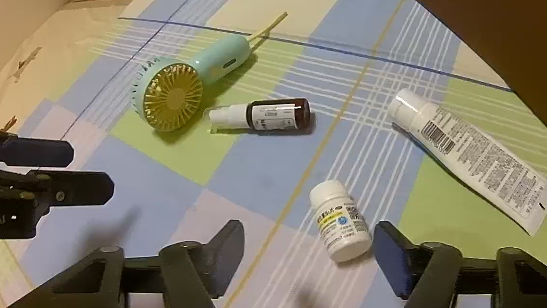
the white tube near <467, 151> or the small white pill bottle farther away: The white tube.
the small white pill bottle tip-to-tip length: 51 mm.
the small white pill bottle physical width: 26 mm.
